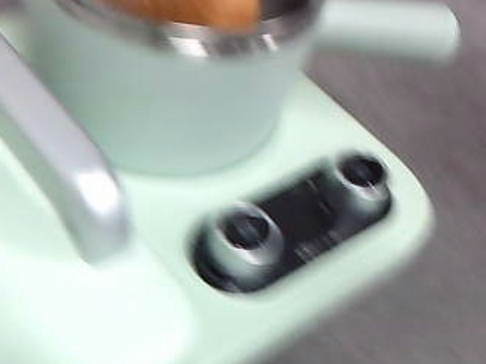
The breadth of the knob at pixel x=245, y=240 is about 3.6 centimeters.
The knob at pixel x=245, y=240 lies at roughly 32.5 centimeters from the camera.
